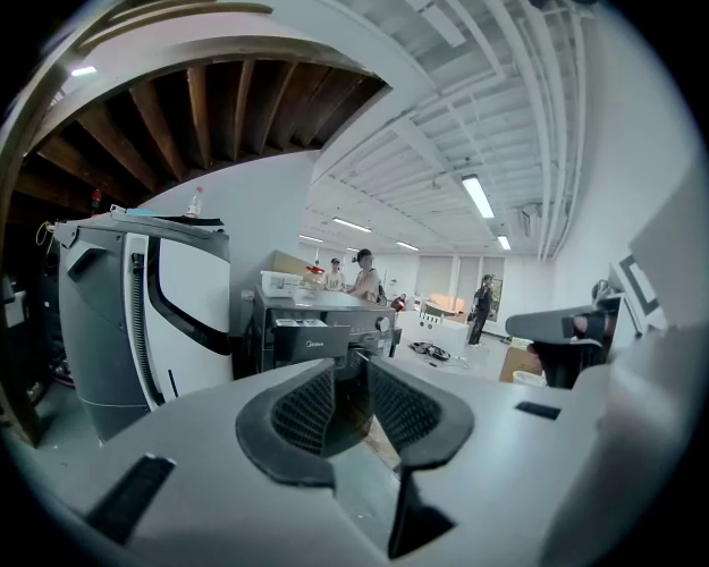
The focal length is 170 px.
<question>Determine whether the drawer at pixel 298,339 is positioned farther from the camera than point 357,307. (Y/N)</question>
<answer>N</answer>
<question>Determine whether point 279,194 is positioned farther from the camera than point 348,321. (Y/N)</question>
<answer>Y</answer>
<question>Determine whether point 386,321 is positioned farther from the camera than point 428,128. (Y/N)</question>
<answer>N</answer>
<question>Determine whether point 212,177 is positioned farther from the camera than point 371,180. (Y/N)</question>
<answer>N</answer>
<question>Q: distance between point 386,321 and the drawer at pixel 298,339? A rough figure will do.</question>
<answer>0.44 metres</answer>
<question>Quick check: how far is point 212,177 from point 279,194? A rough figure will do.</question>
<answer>0.71 metres</answer>
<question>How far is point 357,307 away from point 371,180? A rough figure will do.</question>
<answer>2.63 metres</answer>
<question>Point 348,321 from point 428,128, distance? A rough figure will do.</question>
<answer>2.03 metres</answer>
